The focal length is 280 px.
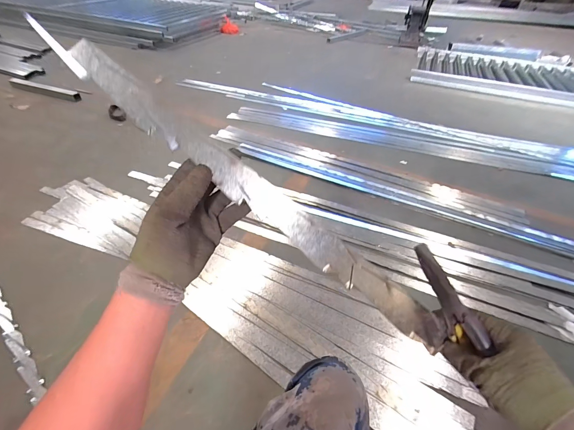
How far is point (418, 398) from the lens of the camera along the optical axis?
882 millimetres

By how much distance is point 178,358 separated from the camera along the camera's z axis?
3.143 ft

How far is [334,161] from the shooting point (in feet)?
6.468

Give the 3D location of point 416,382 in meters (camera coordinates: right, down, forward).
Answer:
(0.423, 0.546, 0.920)

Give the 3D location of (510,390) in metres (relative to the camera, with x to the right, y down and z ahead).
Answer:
(0.214, 0.168, 0.270)

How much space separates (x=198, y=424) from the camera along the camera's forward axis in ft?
2.689

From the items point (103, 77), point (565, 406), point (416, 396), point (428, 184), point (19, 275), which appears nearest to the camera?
point (565, 406)

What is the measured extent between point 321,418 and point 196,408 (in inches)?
22.86

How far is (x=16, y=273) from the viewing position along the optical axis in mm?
1190

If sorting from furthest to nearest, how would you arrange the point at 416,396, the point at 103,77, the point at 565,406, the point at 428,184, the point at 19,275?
the point at 428,184 → the point at 19,275 → the point at 416,396 → the point at 103,77 → the point at 565,406

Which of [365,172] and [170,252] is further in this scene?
[365,172]

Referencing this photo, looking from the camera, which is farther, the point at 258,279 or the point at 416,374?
the point at 258,279

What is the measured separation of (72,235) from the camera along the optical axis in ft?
4.455

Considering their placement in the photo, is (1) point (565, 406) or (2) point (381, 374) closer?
(1) point (565, 406)

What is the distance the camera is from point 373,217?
1559 millimetres

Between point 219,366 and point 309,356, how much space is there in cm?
30.5

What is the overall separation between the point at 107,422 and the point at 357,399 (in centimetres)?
39.2

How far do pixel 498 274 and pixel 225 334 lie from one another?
1.243 m

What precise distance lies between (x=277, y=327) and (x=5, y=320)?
3.272ft

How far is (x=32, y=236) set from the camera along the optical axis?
132.9 centimetres

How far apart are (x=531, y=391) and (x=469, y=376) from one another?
5.7cm

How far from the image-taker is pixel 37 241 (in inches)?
51.77

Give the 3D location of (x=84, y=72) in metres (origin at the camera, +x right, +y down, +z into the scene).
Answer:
(-0.239, -0.167, 0.337)
